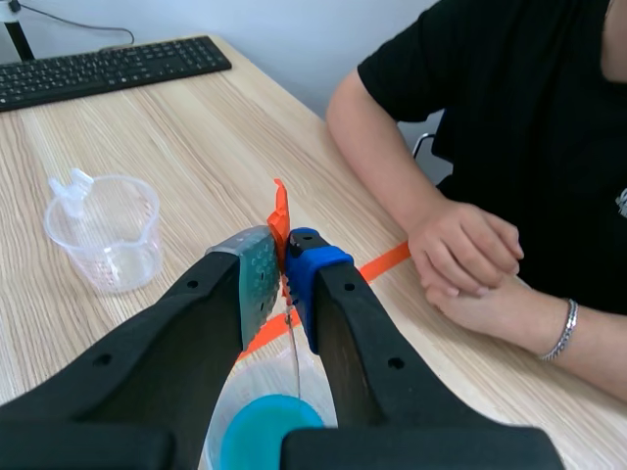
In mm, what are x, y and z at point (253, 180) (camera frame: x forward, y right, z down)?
(514, -89, -70)

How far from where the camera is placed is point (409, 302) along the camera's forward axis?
0.41 m

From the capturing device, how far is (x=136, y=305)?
0.37 m

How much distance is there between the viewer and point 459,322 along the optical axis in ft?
1.22

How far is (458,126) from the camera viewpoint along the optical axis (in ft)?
1.80

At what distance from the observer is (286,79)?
0.86 meters

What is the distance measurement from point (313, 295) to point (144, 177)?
0.46 meters

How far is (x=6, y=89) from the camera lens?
569 mm

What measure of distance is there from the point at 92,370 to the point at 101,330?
1.127 feet

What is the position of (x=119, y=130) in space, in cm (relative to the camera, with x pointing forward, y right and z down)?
(55.6, -29.4, -15.0)

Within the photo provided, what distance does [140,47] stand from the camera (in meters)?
0.70

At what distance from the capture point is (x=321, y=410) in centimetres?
32.6

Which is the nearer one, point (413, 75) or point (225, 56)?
point (413, 75)

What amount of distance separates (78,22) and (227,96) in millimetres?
453

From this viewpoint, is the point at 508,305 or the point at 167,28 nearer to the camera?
the point at 508,305

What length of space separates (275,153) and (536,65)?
13.56 inches

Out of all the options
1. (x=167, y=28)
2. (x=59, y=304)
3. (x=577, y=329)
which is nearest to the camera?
(x=577, y=329)

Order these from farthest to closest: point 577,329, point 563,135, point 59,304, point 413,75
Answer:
1. point 413,75
2. point 563,135
3. point 59,304
4. point 577,329

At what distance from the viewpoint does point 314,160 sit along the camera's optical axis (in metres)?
0.56

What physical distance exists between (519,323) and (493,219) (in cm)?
10.0

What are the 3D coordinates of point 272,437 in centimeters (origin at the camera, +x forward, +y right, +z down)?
(29.0, -3.6, 15.6)

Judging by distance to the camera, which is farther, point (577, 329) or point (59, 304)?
point (59, 304)

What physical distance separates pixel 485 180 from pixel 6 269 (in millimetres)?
589
